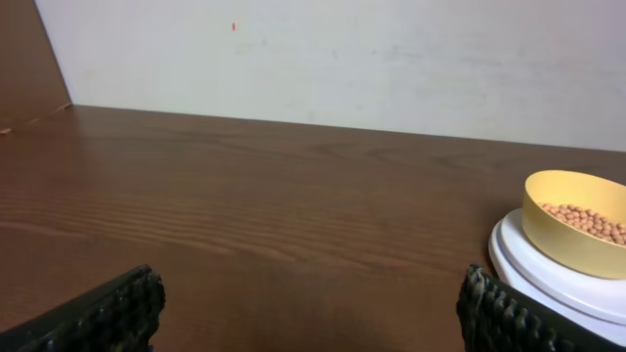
[INFO] camera range to the pale wall at column 333, row 59 (m): 0.547
[INFO] pixel column 123, row 25 z distance from camera (m): 0.548
[INFO] camera-to-pixel column 514, row 29 distance (m): 0.502
[INFO] pixel column 594, row 153 range from camera (m): 0.572
[INFO] the pale wall at column 333, row 59 to pixel column 123, row 25 straight line (m): 0.370
[INFO] closest between pixel column 584, row 156 and pixel column 71, row 283: pixel column 71, row 283
[INFO] pixel column 381, row 22 camera depth (m): 0.512
[INFO] straight-line distance pixel column 71, row 283 to pixel column 584, row 156 (m): 0.757
